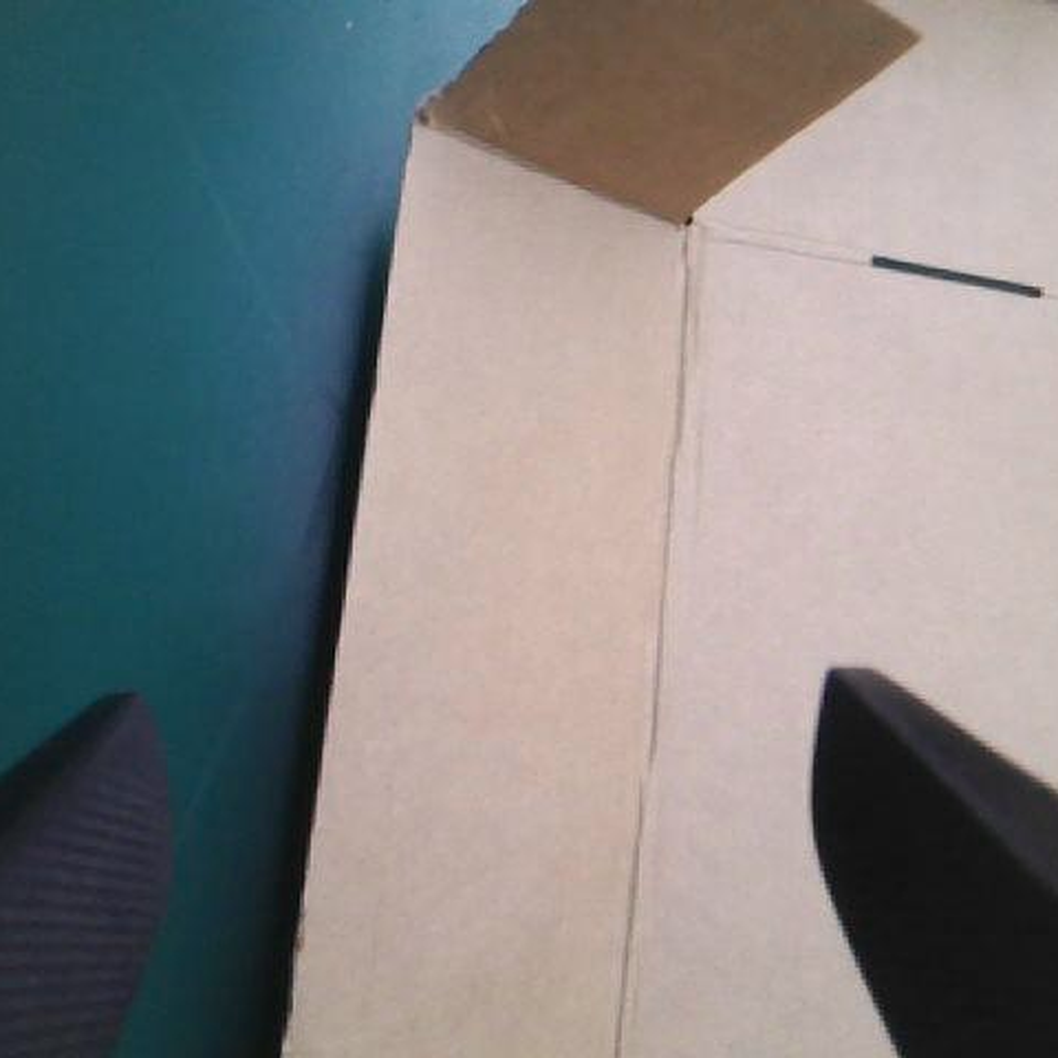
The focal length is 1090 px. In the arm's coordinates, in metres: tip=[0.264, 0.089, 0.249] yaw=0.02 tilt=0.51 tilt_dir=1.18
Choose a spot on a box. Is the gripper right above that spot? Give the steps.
Box: at (785, 364)
Spot straight below the gripper: (350, 668)
Offset right in the picture ≈ 0.139 m
Offset up in the picture ≈ 0.084 m
Picture right, in the arm's axes = (cos(yaw), sin(yaw)) = (cos(0.02), sin(0.02)) = (1.000, 0.020)
Picture up, in the arm's axes = (-sin(yaw), cos(yaw)) = (-0.020, 1.000)
Move = offset right × picture right + offset up × picture up = 0.139 × (1.000, 0.020) + 0.084 × (-0.020, 1.000) = (0.137, 0.087) m
Target = tip + move = (0.264, 0.089) + (0.137, 0.087) = (0.401, 0.176) m
Length of the move = √(0.137² + 0.087²) = 0.162 m
Lined up (within 0.02 m)? 0.162 ≥ 0.02, so no
